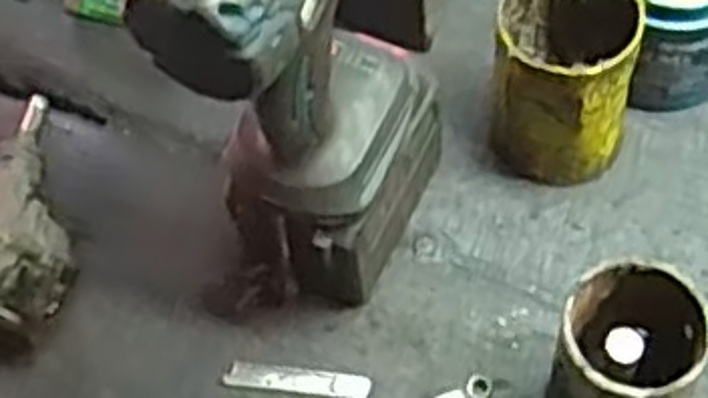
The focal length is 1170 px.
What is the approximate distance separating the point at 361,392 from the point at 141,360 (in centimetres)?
12.4

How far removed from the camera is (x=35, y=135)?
0.717m

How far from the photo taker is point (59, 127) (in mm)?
727

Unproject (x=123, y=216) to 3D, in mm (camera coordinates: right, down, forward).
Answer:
(-133, 10, 696)

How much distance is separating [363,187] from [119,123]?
241mm

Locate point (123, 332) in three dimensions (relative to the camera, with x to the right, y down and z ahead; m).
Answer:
(-0.127, 0.074, 0.669)

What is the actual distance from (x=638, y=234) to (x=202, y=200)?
25.0 cm

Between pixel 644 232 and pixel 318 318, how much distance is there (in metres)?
0.189

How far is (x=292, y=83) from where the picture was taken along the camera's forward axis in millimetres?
486

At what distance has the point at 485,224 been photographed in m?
0.667

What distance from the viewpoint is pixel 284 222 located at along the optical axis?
57.0 centimetres

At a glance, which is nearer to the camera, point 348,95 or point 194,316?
point 348,95

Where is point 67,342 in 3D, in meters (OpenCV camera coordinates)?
(-0.159, 0.080, 0.673)

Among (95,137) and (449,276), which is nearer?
(449,276)

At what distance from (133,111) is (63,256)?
5.38 inches

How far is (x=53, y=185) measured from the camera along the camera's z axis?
0.708 m

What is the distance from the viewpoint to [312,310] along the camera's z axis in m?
0.650

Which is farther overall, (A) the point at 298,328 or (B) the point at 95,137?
(B) the point at 95,137

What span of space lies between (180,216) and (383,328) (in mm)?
136

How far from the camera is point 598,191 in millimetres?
667

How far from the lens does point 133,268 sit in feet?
2.236

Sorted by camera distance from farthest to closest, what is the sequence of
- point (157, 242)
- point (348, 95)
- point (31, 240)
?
1. point (157, 242)
2. point (31, 240)
3. point (348, 95)

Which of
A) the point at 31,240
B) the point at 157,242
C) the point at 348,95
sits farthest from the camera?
the point at 157,242
